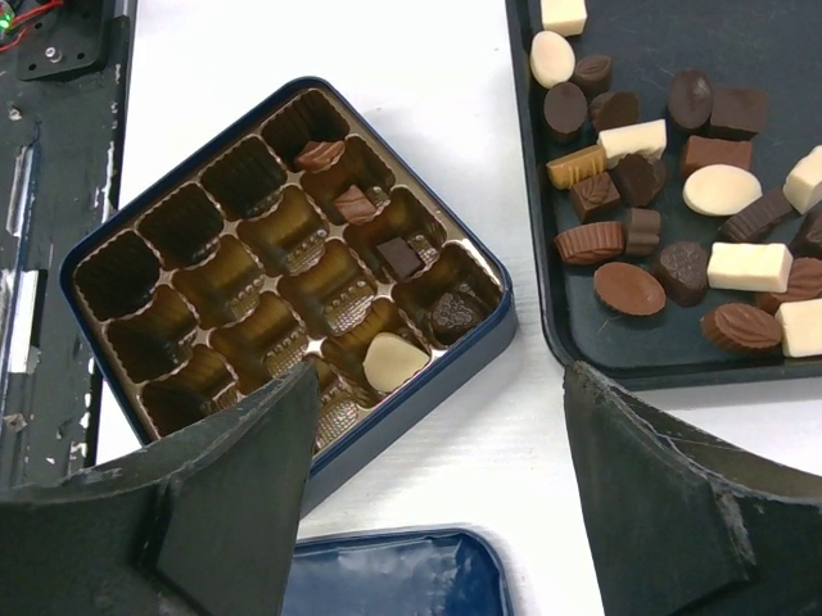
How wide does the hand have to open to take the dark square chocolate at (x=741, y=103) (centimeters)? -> 2.9
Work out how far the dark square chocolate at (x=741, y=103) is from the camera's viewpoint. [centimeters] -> 30.6
